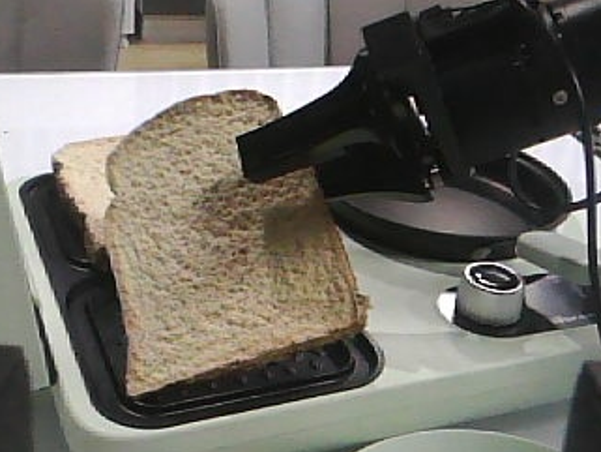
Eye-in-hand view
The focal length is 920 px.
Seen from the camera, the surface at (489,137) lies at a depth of 37.3 centimetres.
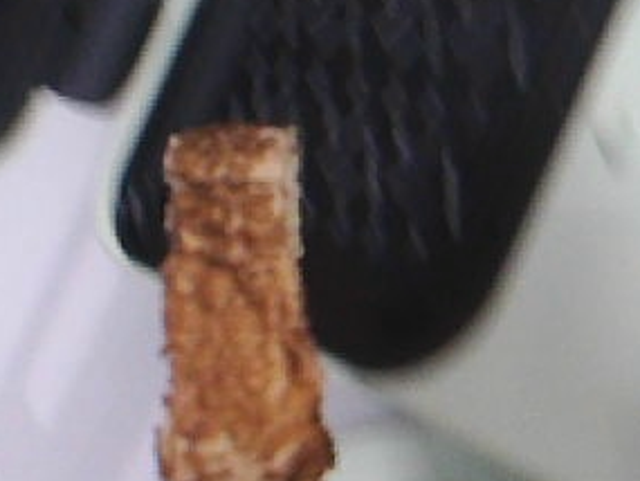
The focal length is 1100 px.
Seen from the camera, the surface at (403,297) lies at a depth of 22.8 centimetres.
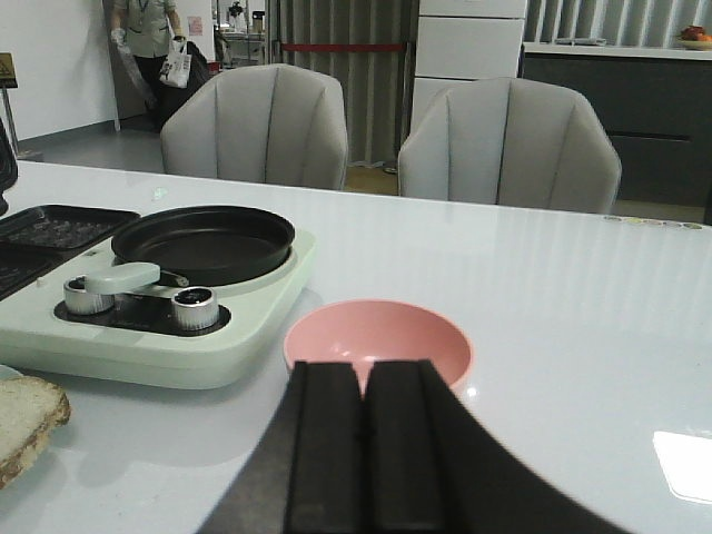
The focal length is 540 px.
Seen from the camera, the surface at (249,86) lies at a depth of 139.2 centimetres.
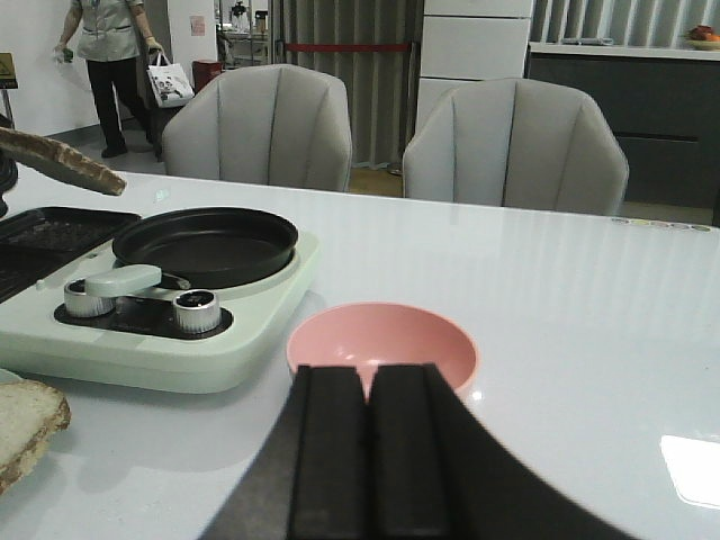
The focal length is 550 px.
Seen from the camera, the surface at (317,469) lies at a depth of 8.0 centimetres.
